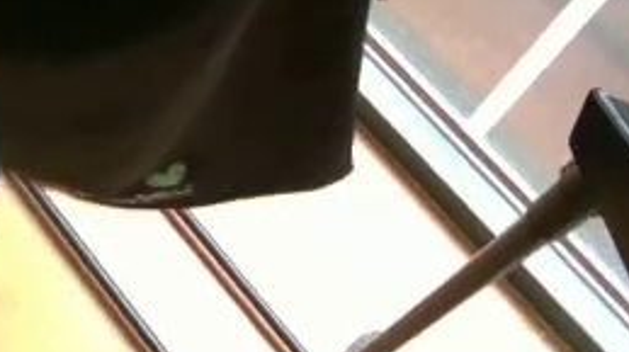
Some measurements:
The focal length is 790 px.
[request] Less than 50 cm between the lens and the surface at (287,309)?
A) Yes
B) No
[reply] B
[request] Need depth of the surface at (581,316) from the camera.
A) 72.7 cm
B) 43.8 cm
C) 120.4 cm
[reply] C
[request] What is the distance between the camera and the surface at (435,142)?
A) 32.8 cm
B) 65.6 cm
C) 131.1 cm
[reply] C
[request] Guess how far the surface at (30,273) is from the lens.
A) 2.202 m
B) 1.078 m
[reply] B
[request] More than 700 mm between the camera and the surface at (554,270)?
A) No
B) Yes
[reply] B
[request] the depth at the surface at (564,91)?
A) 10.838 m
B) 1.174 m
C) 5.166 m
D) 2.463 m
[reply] B
